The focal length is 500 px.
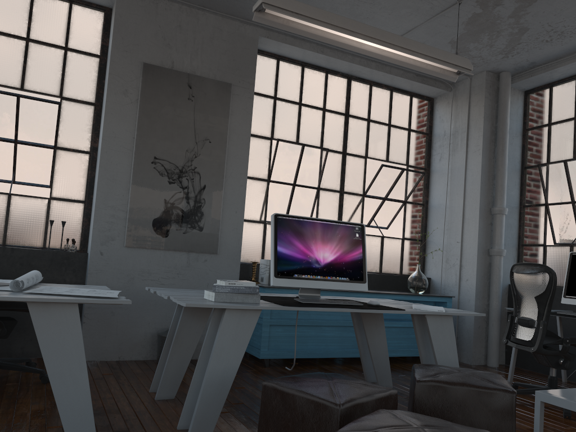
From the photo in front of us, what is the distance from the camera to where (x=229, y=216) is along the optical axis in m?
4.76

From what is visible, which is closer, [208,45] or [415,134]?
[208,45]

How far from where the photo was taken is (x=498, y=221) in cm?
547

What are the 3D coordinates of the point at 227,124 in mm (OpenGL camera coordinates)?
(-577, 1011, -4762)

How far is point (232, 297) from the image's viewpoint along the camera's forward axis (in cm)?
276

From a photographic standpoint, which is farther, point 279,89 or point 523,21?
point 279,89

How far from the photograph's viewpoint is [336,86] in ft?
18.8

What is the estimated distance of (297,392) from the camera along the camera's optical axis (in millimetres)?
2086

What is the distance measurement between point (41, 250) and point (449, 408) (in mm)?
3438

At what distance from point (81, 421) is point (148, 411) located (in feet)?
2.26

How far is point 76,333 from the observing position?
90.9 inches

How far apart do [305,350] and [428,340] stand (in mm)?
1459

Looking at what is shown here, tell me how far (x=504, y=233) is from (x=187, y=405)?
14.1 ft

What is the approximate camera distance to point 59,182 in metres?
4.41

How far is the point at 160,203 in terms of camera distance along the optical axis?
4.46 m

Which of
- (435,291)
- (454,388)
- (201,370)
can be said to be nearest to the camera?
(454,388)

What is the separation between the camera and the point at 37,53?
4.36 meters

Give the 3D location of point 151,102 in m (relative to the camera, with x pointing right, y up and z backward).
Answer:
(-1.22, 1.14, -4.45)

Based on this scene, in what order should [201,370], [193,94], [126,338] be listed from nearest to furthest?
[201,370] < [126,338] < [193,94]

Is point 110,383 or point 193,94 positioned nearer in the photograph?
point 110,383

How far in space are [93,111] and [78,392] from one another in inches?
119

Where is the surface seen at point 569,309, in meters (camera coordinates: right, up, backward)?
(2.82, -0.80, -4.99)

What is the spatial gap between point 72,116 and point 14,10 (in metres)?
0.98
